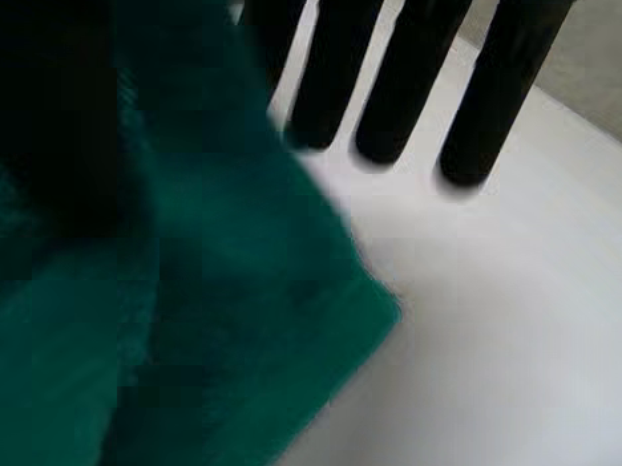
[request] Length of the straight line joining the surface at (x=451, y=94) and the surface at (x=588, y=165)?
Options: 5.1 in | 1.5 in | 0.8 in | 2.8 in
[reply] 5.1 in
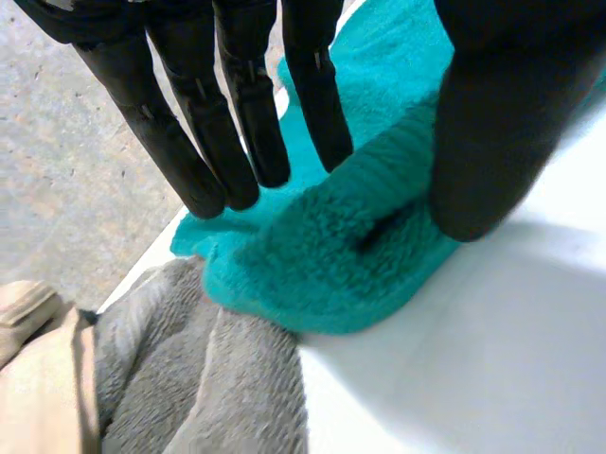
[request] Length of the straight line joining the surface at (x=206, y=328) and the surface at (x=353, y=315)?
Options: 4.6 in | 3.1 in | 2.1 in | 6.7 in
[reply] 4.6 in
